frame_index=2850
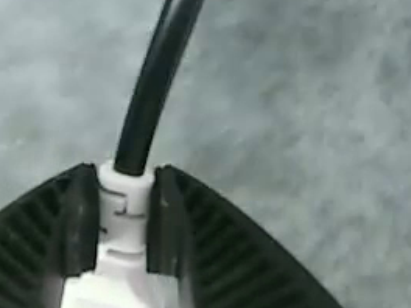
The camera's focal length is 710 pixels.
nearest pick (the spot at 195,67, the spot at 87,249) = the spot at 87,249
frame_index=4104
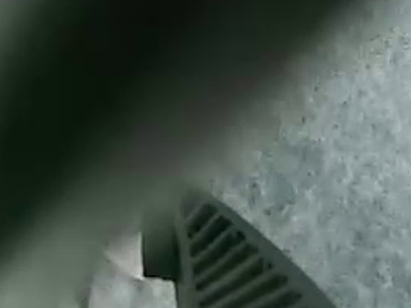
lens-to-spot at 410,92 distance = 22 cm
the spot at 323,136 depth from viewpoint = 22 cm
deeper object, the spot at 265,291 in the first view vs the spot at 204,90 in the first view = the spot at 204,90 in the first view
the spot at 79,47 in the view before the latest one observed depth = 16 cm
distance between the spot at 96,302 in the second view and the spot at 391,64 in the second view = 11 cm
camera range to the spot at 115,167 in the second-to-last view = 13 cm
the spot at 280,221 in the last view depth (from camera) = 22 cm
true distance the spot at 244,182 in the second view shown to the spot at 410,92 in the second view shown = 6 cm
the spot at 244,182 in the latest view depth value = 21 cm
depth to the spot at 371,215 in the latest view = 22 cm
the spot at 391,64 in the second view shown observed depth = 22 cm
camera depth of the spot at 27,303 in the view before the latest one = 10 cm
